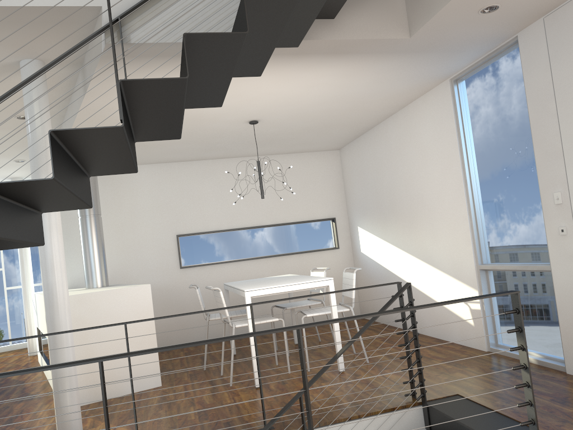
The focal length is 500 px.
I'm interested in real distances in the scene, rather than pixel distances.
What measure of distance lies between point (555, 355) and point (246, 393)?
2135 millimetres

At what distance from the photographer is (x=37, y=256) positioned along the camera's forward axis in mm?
7714

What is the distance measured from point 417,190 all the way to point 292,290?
1.70 metres

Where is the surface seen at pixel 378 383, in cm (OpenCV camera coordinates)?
(63, 107, 342)

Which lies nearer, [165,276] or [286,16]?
[286,16]

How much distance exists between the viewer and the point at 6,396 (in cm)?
442

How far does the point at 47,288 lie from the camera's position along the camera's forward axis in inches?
123

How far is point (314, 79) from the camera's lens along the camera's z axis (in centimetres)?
362

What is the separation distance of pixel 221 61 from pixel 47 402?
10.7 feet

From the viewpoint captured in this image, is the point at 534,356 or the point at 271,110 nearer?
the point at 534,356

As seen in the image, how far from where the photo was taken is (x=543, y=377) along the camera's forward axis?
10.2 ft

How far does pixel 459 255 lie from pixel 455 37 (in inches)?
69.4

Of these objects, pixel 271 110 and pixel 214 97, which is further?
pixel 271 110

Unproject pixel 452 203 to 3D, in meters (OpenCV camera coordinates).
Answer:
(1.39, -0.20, 4.14)

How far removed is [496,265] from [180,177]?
3767 millimetres

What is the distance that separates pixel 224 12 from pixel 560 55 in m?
1.97

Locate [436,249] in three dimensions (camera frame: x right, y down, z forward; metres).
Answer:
(1.35, 0.20, 4.46)

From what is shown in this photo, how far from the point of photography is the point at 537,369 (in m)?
3.29

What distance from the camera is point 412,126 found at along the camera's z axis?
4.63 m

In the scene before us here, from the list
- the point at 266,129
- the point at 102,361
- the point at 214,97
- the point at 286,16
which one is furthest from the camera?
the point at 266,129

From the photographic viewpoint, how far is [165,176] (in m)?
5.96

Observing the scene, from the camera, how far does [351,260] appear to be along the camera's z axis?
21.1 ft

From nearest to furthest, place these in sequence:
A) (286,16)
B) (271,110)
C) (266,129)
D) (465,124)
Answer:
(286,16) < (465,124) < (271,110) < (266,129)
